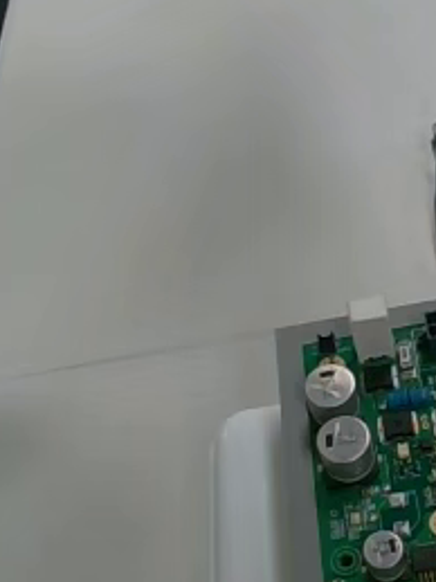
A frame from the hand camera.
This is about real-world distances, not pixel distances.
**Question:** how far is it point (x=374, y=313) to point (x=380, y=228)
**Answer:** 27.3 centimetres.

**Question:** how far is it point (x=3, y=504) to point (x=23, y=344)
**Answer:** 11.7 centimetres.

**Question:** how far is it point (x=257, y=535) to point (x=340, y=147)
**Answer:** 36.6 centimetres.

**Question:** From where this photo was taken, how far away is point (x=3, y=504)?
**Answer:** 49.5 centimetres.

